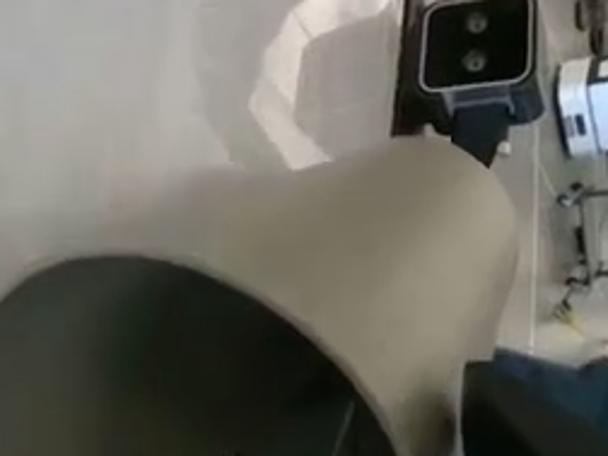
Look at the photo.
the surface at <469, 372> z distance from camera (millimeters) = 99
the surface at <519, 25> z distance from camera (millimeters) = 307
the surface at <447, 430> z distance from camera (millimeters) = 103
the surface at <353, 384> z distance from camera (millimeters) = 94
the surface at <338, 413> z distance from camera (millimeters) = 85
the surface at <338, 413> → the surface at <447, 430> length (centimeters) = 2.4
